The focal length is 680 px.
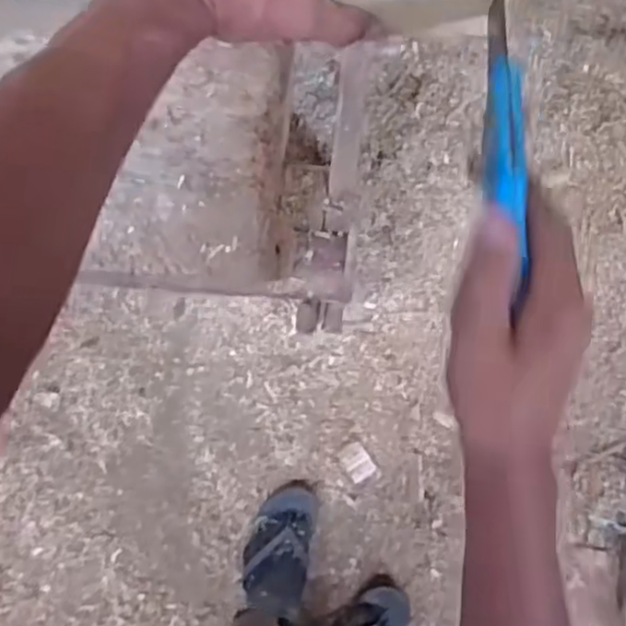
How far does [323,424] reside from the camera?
4.173 feet

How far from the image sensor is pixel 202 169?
511 mm

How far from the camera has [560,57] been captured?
0.936 meters

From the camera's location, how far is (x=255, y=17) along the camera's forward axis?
386 mm

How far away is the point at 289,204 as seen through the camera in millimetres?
554

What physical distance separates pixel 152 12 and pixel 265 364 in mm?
944

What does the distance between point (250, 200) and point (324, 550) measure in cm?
94.3

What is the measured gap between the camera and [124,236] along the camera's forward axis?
527 millimetres

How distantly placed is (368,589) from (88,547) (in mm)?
496

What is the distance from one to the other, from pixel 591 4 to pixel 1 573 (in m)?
1.384

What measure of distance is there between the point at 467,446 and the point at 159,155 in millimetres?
303

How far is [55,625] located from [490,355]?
124.3 cm

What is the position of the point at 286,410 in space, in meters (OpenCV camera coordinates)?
(-0.036, 0.162, 1.272)

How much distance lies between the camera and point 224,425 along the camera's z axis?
130.0 centimetres

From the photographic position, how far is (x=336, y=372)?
1.249 m

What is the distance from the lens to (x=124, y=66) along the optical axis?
1.053ft

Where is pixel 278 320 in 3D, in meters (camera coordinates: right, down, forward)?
(-0.050, 0.003, 1.233)

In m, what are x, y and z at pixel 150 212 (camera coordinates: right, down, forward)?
(-0.115, -0.078, 0.520)
